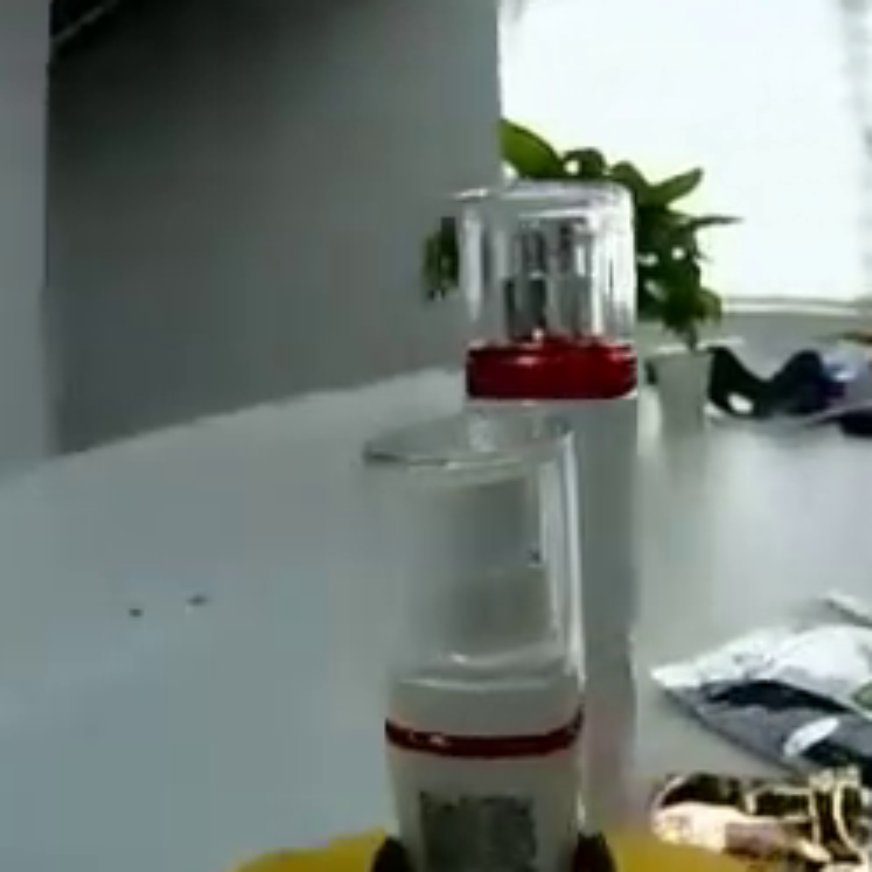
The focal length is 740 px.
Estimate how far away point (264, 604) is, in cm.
36.6
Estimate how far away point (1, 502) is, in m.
0.624
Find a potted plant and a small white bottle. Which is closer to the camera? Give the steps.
Potted plant: at (674, 260), depth ≈ 84.3 cm
Small white bottle: at (485, 667), depth ≈ 9.2 cm
Compare the depths: 9.2 < 84.3
Closer to the camera: small white bottle
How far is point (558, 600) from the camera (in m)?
0.094
